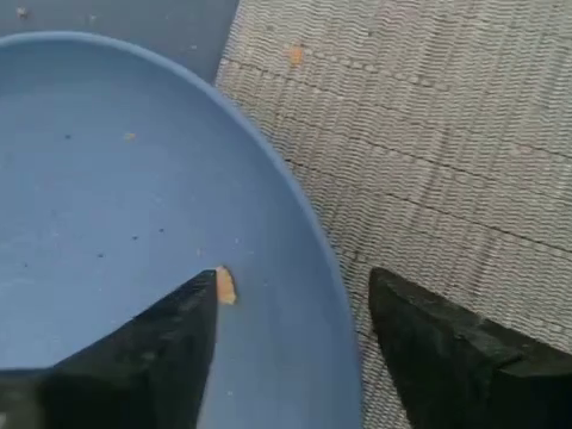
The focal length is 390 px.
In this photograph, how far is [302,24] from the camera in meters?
0.127

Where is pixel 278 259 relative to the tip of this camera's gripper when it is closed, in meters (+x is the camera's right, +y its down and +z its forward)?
(-0.007, -0.007, 0.007)

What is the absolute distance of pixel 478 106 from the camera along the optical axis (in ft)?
0.375

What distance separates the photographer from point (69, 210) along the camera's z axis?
138 millimetres

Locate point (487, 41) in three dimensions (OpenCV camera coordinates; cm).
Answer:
(5.8, -5.0, 11.5)

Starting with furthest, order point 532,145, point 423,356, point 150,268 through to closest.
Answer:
point 150,268 → point 532,145 → point 423,356

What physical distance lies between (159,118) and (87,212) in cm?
4.5

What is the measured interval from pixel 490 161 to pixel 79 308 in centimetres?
14.6

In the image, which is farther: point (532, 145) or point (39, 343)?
point (39, 343)

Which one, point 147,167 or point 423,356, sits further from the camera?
point 147,167

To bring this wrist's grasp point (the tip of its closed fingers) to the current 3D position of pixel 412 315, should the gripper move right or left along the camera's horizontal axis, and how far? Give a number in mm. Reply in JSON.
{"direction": "right", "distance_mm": 23}

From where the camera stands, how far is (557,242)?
0.355 feet

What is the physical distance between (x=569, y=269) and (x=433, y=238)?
3.5 cm

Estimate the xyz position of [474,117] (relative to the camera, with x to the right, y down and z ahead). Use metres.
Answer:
(0.054, -0.028, 0.114)

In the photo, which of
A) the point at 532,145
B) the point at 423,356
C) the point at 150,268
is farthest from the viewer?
the point at 150,268

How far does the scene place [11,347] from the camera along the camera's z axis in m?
0.143

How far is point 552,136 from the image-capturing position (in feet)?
0.360

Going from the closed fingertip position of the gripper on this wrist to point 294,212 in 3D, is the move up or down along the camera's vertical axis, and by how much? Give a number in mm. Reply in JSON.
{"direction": "up", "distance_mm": 21}

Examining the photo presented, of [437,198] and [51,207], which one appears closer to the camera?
[437,198]

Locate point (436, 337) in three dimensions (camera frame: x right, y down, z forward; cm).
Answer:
(2.9, 2.4, 7.7)

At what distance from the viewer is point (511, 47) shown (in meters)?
0.113

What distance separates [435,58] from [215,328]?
0.327ft

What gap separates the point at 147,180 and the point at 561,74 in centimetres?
12.8

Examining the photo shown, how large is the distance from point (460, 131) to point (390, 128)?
0.065 ft

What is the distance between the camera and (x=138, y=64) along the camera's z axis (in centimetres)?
12.3

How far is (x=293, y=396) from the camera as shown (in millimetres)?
117

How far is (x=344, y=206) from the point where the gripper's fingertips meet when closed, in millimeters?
29
